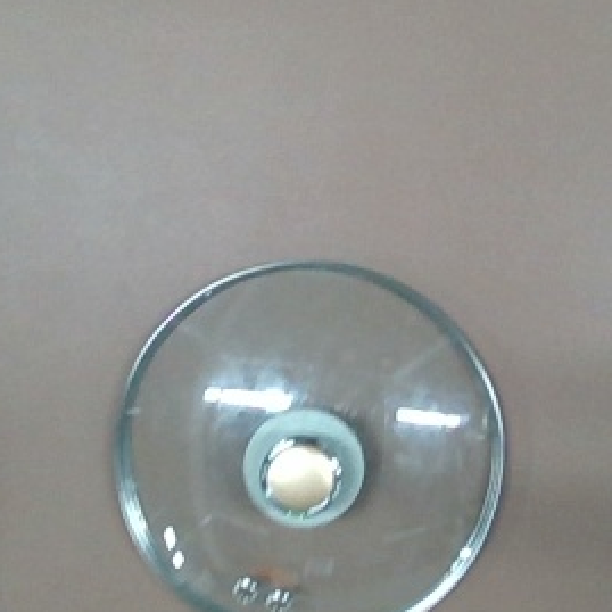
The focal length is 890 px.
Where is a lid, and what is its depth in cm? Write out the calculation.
Pixel: (312, 419)
Edges: (121, 414), (498, 490)
Size in pixels = √((498 - 121)² + (490 - 414)²) = 385 px
Physical size ≈ 23.9 cm
Depth = focal length × physical size / size in pixels = 890 × 23.9 / 385 = 55.2 cm
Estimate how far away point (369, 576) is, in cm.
55.2
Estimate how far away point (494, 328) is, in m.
0.541
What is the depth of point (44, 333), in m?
0.553
